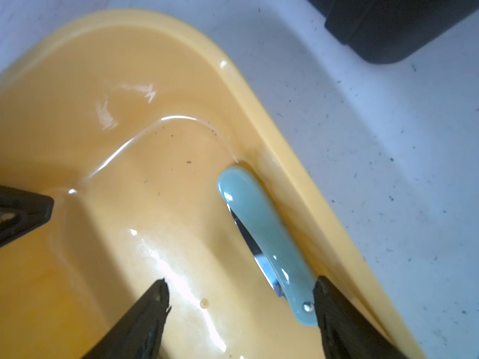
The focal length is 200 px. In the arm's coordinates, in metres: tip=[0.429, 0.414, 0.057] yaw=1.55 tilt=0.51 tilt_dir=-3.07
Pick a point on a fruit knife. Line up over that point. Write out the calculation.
Fruit knife: at (261, 236)
Spot straight below the gripper: (241, 266)
Error right in the picture: about 0.012 m
Error up in the picture: about 0.020 m
Picture right, in the arm's axes = (cos(yaw), sin(yaw)) = (cos(1.55), sin(1.55)) = (0.021, 1.000)
Picture up, in the arm's axes = (-sin(yaw), cos(yaw)) = (-1.000, 0.021)
Move = error right * picture right + error up * picture up = 0.012 * (0.021, 1.000) + 0.020 * (-1.000, 0.021) = (-0.020, 0.012) m
Target = tip + move = (0.429, 0.414) + (-0.020, 0.012) = (0.409, 0.426) m
Distance to move = sqrt((-0.020)^2 + 0.012^2) = 0.023 m
Already lined up (within 0.02 m)? 0.023 >= 0.02, so no
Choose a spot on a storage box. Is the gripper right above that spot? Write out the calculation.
Storage box: at (46, 78)
Spot straight below the gripper: (241, 266)
Error right in the picture: about -0.071 m
Error up in the picture: about 0.084 m
Picture right, in the arm's axes = (cos(yaw), sin(yaw)) = (cos(1.55), sin(1.55)) = (0.021, 1.000)
Picture up, in the arm's axes = (-sin(yaw), cos(yaw)) = (-1.000, 0.021)
Move = error right * picture right + error up * picture up = -0.071 * (0.021, 1.000) + 0.084 * (-1.000, 0.021) = (-0.085, -0.069) m
Target = tip + move = (0.429, 0.414) + (-0.085, -0.069) = (0.344, 0.345) m
Distance to move = sqrt((-0.085)^2 + (-0.069)^2) = 0.109 m
Lined up (within 0.02 m)? 0.109 >= 0.02, so no
